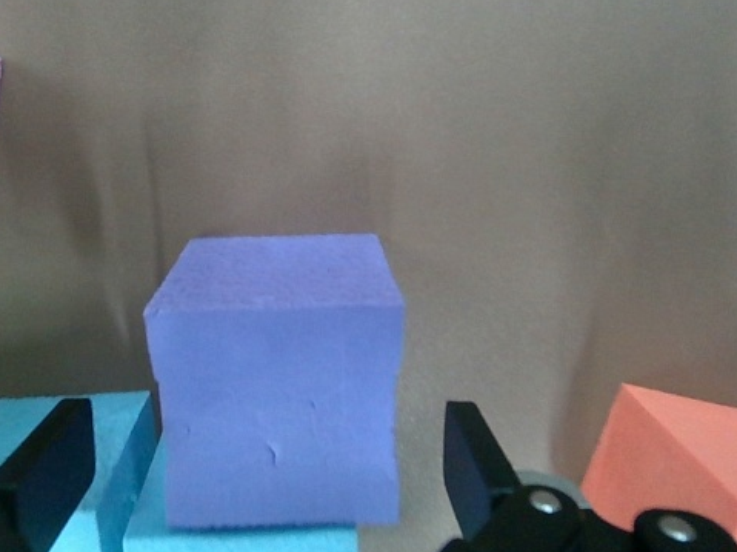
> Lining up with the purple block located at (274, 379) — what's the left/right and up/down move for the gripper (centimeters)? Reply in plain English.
Needs 0.3 centimeters to the right and 2.6 centimeters up to point at the purple block located at (274, 379).
